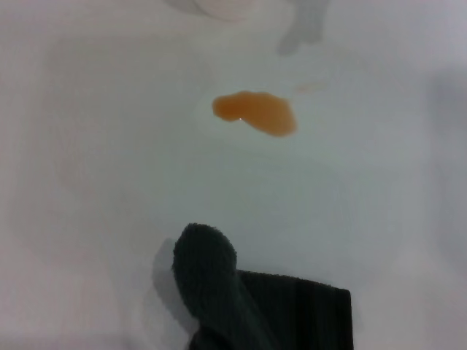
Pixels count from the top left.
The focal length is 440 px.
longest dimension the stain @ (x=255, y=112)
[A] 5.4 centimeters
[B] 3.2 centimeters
[A] 5.4 centimeters
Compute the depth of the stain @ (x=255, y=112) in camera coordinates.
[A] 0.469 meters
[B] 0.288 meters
[B] 0.288 meters
